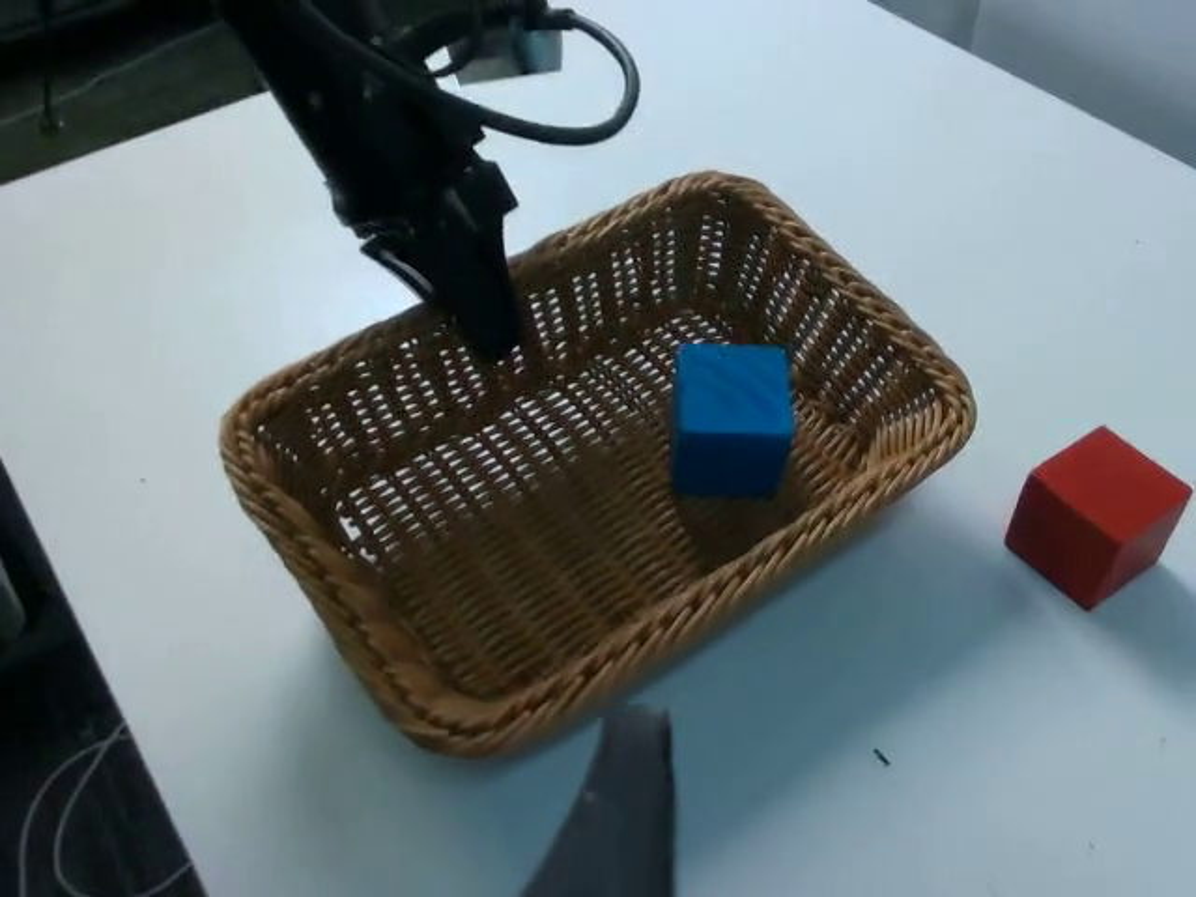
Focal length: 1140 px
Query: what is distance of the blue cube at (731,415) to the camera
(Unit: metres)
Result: approximately 0.513 m
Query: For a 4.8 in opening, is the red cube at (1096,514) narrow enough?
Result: yes
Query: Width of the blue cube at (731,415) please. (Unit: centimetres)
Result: approximately 5.4 cm
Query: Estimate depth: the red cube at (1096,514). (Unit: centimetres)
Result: approximately 48.5 cm
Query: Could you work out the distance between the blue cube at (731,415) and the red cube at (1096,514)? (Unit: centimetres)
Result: approximately 15.9 cm
